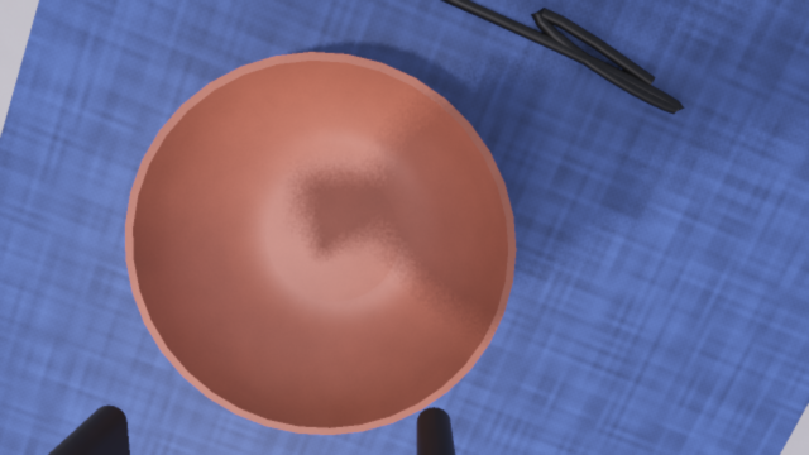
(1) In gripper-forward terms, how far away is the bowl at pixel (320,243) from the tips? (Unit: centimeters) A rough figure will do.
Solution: 13 cm forward.
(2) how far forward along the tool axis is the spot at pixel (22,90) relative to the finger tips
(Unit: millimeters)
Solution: About 130 mm.
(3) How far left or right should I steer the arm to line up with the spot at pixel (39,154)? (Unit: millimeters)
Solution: 133 mm left.
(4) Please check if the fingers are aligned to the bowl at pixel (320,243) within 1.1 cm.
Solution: Nope.
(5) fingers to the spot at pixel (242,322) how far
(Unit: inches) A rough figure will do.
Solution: Looks like 5 in.
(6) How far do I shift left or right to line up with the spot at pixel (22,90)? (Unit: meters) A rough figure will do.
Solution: It's 0.14 m left.
